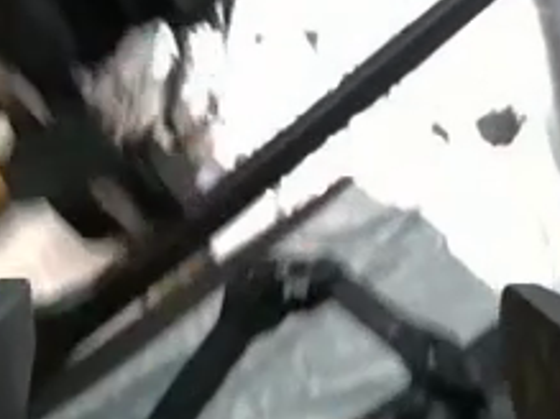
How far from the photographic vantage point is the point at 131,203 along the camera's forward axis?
0.324m

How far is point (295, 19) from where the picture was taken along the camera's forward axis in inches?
144.28

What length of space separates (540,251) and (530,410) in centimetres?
410.1

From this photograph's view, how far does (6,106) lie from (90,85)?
1.22 inches

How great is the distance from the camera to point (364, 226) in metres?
2.874

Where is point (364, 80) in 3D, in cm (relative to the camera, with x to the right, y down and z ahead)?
(7.4, -11.8, 76.1)

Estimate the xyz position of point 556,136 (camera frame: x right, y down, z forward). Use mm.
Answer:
(1252, -340, 3945)

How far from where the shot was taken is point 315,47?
12.268ft

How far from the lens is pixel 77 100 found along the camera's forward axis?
0.292 meters

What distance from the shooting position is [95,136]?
0.295m

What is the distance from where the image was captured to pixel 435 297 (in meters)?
2.695

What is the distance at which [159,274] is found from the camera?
2.394 feet

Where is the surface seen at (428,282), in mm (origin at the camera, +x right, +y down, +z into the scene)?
(463, 229, 2728)

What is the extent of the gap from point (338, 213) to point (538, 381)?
2818mm

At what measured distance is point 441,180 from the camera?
4.085 m

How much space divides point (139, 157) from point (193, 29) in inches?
2.19

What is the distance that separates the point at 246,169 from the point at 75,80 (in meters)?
0.459
